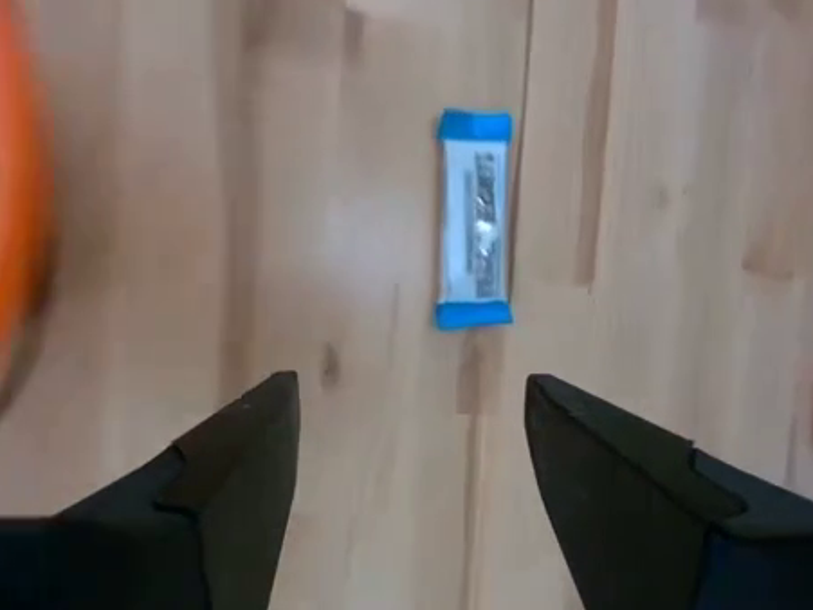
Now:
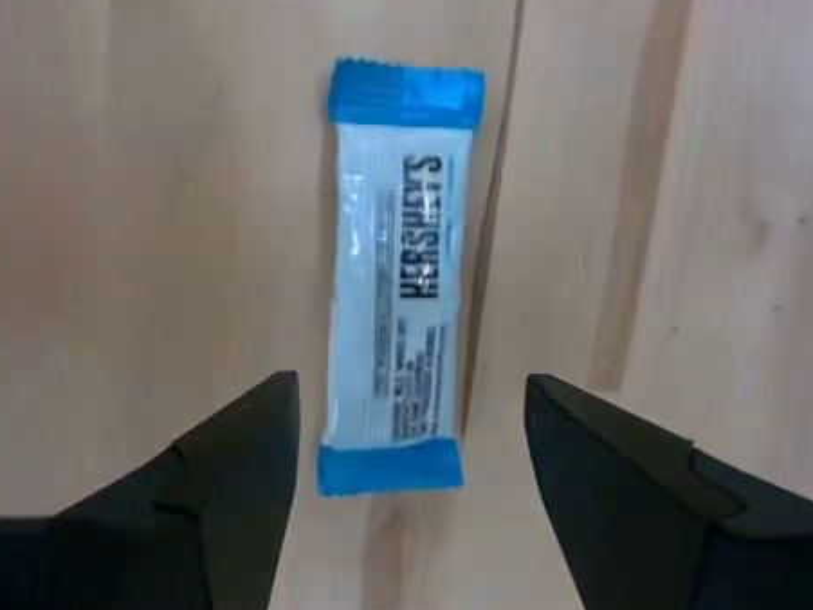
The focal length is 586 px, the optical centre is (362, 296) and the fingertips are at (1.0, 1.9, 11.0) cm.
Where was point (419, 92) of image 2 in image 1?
[481, 125]
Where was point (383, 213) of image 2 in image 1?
[467, 182]
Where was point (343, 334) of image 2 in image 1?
[450, 241]
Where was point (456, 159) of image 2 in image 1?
[500, 155]
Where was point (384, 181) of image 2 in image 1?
[467, 166]
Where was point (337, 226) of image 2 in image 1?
[445, 189]
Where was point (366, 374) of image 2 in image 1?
[462, 261]
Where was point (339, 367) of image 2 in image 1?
[449, 254]
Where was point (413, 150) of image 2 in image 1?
[479, 150]
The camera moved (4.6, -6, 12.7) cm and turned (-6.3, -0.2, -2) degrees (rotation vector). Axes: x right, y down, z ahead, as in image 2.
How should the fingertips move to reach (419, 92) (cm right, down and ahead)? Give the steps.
In image 1: (481, 125)
Lens distortion: small
Without the rotation = (481, 125) rotated by (6.3, 0.2, 2) degrees = (495, 57)
Parallax in x = 495 - 419 = 76 px
Pixels from centre = 495 - 362 = 133 px
Depth = (focal length * move right - pixels from centre * move ahead) / parallax = (586 * 4.6 - 133 * 12.7) / 76 = (2695.6 - 1689.1) / 76 = 1006.5 / 76 = 13.2 cm
Right of the camera = (x - centre x) * depth / focal length = (419 - 362) * 13.2 / 586 = 1.3 cm
Down from the camera = (y - centre y) * depth / focal length = (92 - 296) * 13.2 / 586 = -4.6 cm
Offset = (right, down, depth) - fingertips = (1.3, -4.6, 13.2) - (1.0, 1.9, 11.0) = (0.3, -6.5, 2.2) cm
Between the fingers? no
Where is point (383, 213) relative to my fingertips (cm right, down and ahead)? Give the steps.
In image 1: (467, 182)
Lens distortion: small
Without the rotation = (467, 182) rotated by (6.3, 0.2, 2) degrees = (477, 117)
Parallax in y = 117 - 213 = -96 px
Pixels from centre = 117 - 296 = -179 px
Depth = (focal length * move down - pixels from centre * move ahead) / parallax = (586 * (-6) - (-179) * 12.7) / (-96) = (-3516 - (-2273.3)) / (-96) = -1242.7 / (-96) = 12.9 cm
Right of the camera = (x - centre x) * depth / focal length = (383 - 362) * 12.9 / 586 = 0.5 cm
Down from the camera = (y - centre y) * depth / focal length = (213 - 296) * 12.9 / 586 = -1.8 cm
Offset = (right, down, depth) - fingertips = (0.5, -1.8, 12.9) - (1.0, 1.9, 11.0) = (-0.5, -3.7, 1.9) cm
Between the fingers? no
